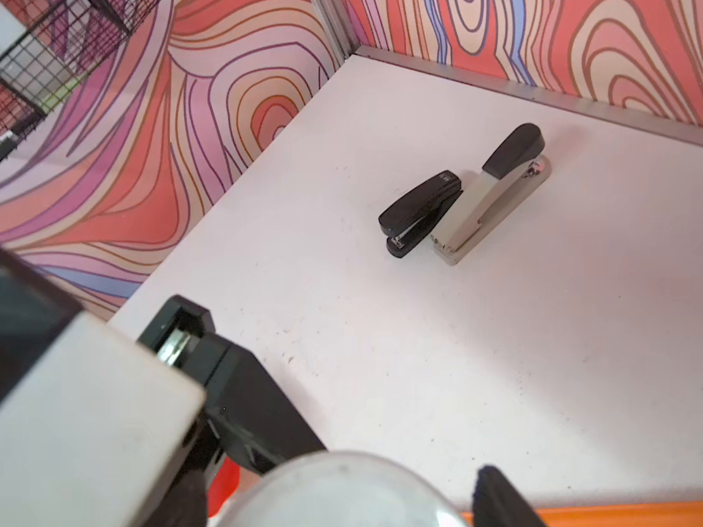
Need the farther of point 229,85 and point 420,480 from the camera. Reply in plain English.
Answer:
It would be point 229,85.
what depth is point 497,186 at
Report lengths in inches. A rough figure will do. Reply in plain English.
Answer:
That's 17 inches.
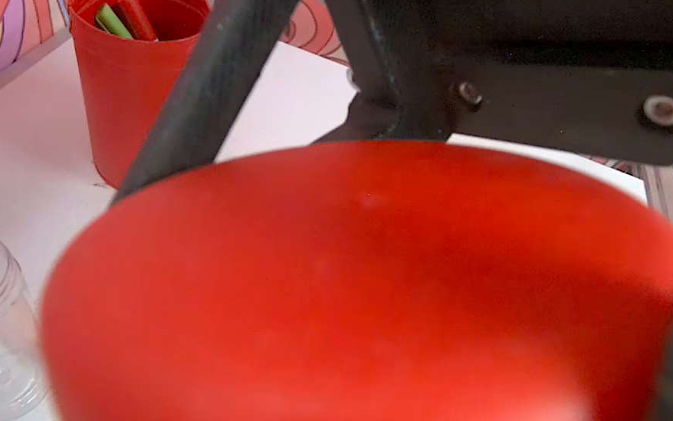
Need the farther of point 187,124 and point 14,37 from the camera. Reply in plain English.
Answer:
It would be point 14,37.
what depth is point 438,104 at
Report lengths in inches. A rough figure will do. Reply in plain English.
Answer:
That's 5 inches.
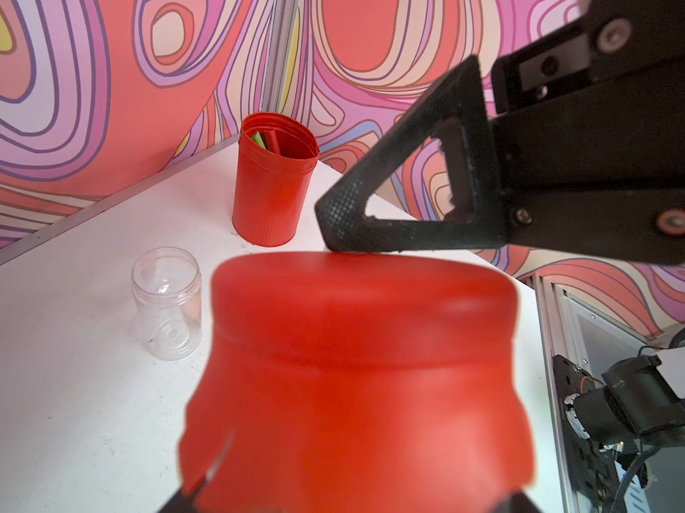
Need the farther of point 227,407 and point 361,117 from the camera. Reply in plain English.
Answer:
It would be point 361,117.
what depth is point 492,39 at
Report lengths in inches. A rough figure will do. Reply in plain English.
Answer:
That's 19 inches.
